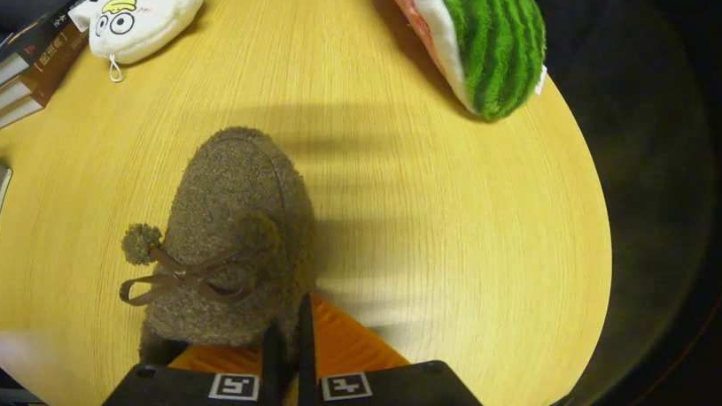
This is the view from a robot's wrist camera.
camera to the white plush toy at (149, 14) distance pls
0.183 m

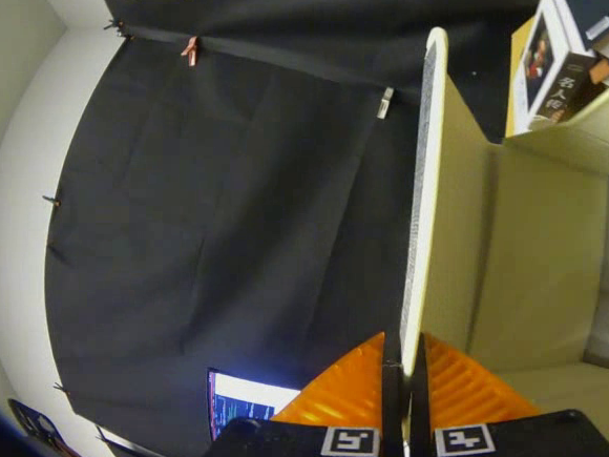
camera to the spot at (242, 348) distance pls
1.008 m

